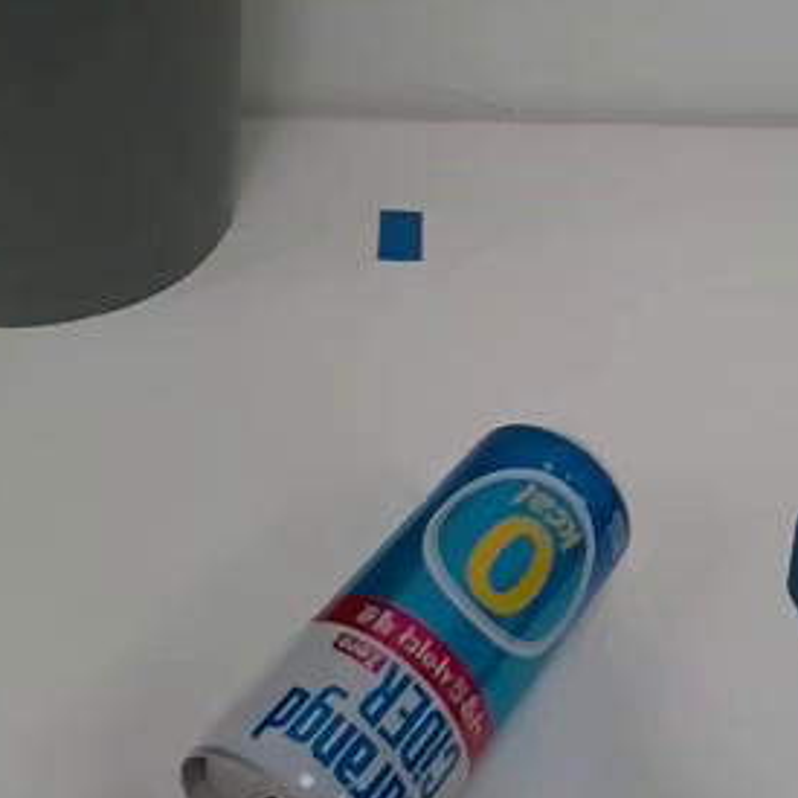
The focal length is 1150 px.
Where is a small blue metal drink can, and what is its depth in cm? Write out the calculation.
Location: (413, 671)
Opposite edges: (336, 597), (492, 735)
Span in pixels = sqrt((492 - 336)^2 + (735 - 597)^2) = 208 px
Physical span: about 4.9 cm
Depth = focal length * physical span / span in pixels = 1150 * 4.9 / 208 = 27.1 cm
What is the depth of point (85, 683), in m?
0.31
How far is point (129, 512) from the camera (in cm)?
36.4
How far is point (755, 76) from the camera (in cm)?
57.7
